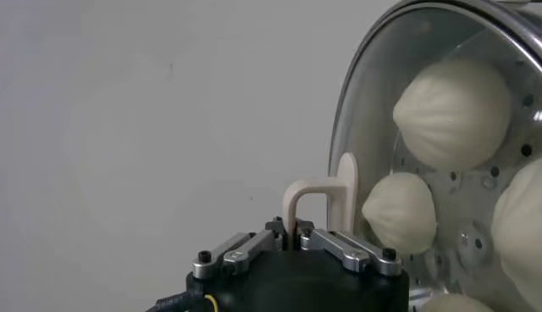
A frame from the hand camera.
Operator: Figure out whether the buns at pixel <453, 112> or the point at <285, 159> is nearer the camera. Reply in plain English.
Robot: I'd say the buns at pixel <453, 112>.
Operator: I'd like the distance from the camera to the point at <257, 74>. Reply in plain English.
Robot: About 47.4 centimetres.
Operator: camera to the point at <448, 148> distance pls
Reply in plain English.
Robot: Around 19.0 centimetres.
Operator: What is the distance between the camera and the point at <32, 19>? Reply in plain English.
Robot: The point at <32, 19> sits about 45.5 centimetres away.
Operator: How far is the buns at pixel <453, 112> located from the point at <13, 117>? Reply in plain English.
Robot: About 63.4 centimetres, straight-line.
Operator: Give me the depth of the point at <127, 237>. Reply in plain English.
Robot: Around 50.9 centimetres.
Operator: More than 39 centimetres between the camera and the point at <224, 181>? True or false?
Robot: True.
